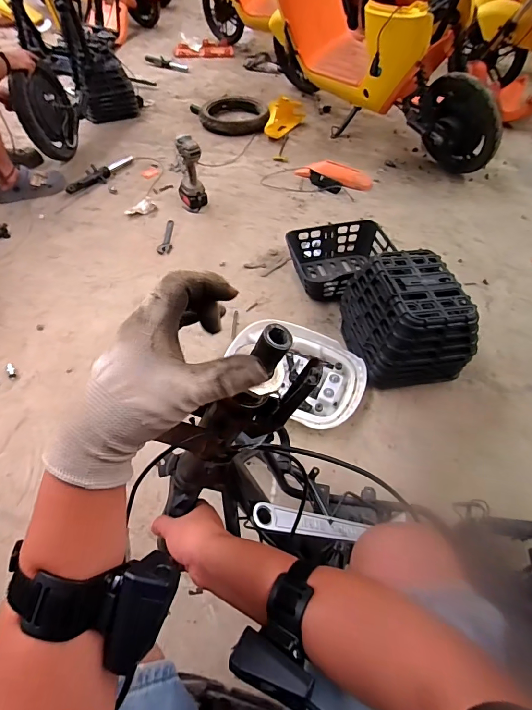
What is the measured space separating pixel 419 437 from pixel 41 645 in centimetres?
92.2

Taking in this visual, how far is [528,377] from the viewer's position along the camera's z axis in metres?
1.18

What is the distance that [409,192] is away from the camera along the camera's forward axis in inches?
69.83

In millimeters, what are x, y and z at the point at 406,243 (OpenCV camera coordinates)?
(568, -449, 1539)

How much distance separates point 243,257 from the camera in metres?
1.44

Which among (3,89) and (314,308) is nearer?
(314,308)

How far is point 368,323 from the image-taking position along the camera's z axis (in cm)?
102.9

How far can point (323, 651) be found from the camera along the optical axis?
0.32 m

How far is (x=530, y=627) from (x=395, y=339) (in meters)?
0.61

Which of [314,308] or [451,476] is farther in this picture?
[314,308]

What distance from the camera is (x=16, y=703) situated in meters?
0.23

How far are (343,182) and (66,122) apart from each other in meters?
1.41

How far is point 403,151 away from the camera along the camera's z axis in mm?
2034

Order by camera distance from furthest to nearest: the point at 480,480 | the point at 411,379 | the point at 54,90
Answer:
the point at 54,90
the point at 411,379
the point at 480,480

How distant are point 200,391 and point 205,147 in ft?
7.20

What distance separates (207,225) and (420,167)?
3.829 ft

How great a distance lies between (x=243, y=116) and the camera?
224.1 cm

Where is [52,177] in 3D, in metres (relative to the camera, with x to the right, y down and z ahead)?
(-0.983, -0.817, 1.749)

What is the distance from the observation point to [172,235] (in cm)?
153.8

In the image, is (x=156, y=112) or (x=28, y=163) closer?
(x=28, y=163)

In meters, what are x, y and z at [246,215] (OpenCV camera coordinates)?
(-0.085, -0.590, 1.617)

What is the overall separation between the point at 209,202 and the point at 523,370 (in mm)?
1367

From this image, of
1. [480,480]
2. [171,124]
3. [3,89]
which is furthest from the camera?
[171,124]
